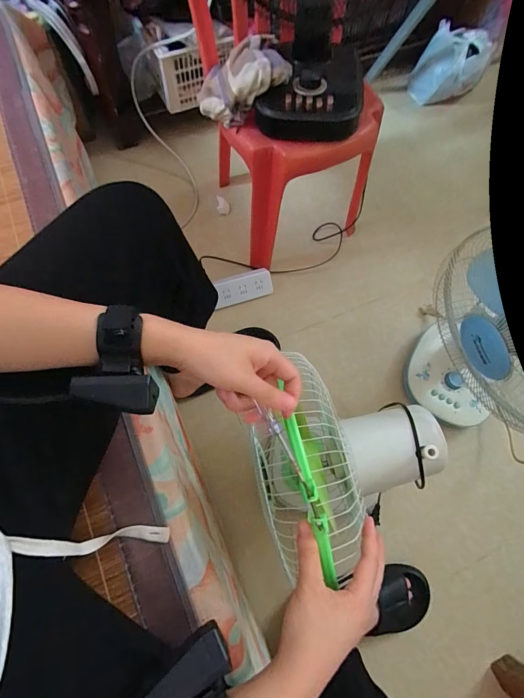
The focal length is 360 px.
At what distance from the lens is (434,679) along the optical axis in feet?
2.13

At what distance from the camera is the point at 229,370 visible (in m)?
0.31

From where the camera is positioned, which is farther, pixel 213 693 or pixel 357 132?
pixel 357 132

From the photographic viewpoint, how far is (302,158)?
67.4 centimetres

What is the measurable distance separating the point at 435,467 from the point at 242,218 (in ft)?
2.53

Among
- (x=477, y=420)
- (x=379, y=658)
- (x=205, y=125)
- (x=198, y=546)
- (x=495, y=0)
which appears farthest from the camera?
(x=495, y=0)

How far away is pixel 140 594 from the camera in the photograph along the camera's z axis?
390 millimetres

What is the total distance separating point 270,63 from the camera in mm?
630

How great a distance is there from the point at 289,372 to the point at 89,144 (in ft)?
3.26

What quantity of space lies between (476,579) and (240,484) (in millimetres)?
501

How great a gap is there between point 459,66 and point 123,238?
123.3 centimetres

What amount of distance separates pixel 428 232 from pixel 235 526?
0.89 meters

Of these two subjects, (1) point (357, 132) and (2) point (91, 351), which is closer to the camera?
(2) point (91, 351)

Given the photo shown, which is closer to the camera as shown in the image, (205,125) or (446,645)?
(446,645)

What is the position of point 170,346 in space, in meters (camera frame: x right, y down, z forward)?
(-0.080, -0.002, 0.312)

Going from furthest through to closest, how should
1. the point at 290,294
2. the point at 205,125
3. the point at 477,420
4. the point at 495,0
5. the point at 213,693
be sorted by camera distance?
1. the point at 495,0
2. the point at 205,125
3. the point at 290,294
4. the point at 477,420
5. the point at 213,693

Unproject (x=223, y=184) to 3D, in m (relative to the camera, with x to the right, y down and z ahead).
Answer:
(-0.107, -0.461, 1.012)

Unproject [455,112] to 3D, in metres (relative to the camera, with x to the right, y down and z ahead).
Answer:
(0.654, -0.797, 1.216)

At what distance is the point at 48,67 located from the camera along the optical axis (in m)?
0.81

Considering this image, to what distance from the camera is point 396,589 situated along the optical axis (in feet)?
2.13

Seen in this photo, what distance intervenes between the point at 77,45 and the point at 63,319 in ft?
2.68

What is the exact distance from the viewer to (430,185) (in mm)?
1068

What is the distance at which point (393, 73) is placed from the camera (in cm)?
126.3
